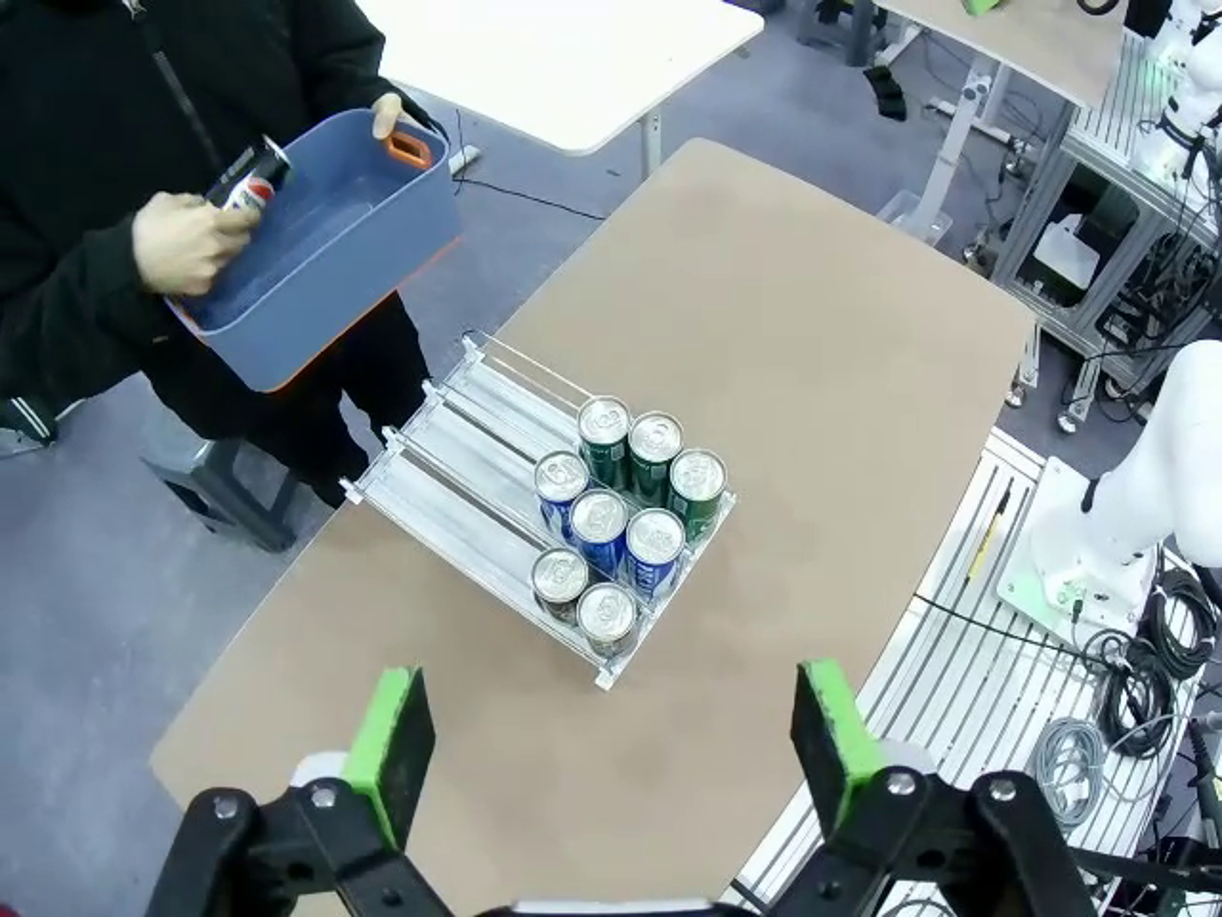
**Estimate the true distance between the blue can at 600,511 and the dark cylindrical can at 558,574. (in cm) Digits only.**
6.7

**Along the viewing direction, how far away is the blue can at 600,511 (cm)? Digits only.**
60.5

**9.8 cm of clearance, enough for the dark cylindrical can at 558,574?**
yes

